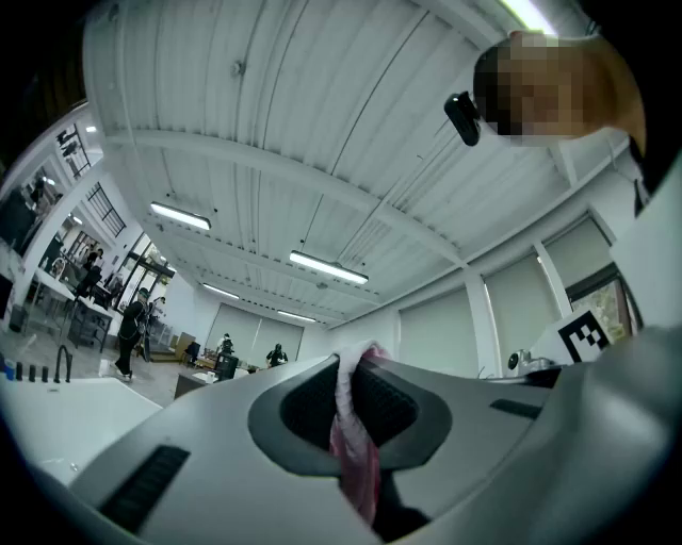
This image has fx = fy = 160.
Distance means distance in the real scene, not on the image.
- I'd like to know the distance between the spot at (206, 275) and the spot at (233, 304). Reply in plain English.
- Around 1.6 m.
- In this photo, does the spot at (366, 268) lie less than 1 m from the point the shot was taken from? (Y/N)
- N
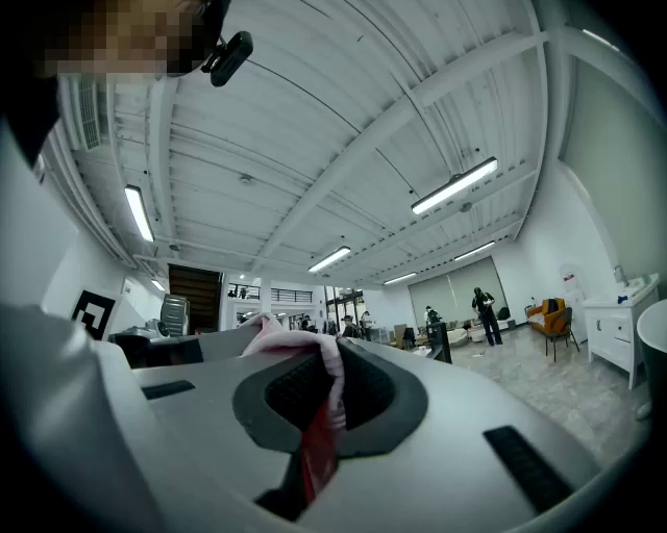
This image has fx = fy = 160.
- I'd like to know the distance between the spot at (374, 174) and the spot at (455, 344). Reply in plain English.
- Around 5.2 m.
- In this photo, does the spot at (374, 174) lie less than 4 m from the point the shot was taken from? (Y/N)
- Y
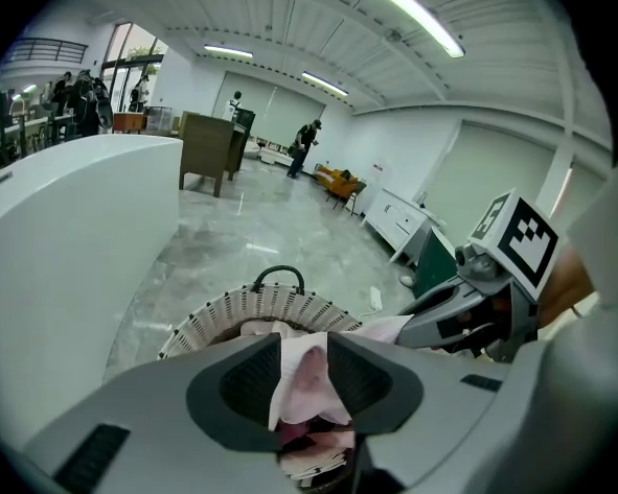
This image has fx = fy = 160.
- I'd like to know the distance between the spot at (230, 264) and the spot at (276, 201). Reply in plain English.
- Around 1.4 m.
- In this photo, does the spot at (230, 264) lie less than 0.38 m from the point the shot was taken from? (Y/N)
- N
